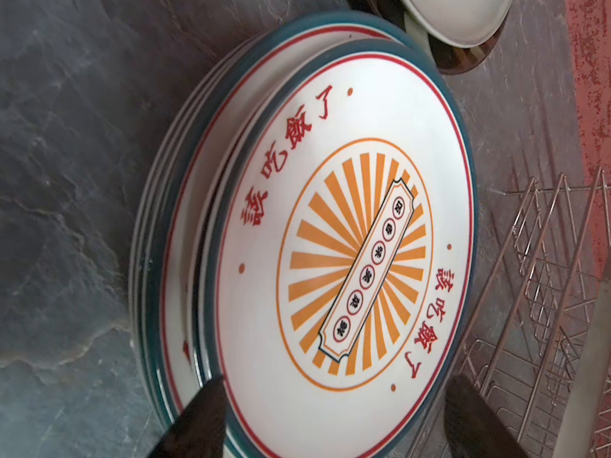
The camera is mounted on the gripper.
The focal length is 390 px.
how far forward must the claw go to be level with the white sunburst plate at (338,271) Approximately 7.6 cm.
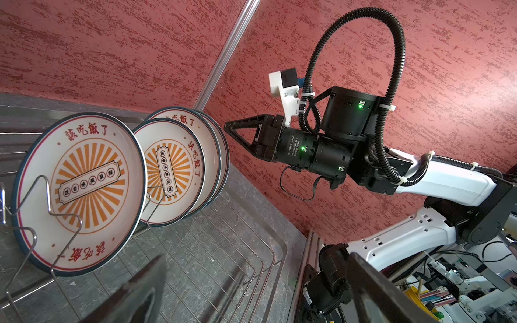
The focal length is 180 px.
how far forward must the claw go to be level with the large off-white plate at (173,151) Approximately 24.4 cm.
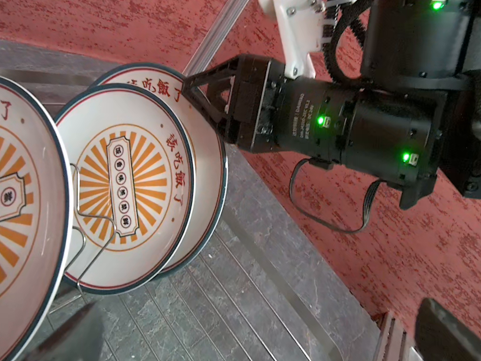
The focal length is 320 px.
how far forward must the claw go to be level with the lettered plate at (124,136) Approximately 21.3 cm.
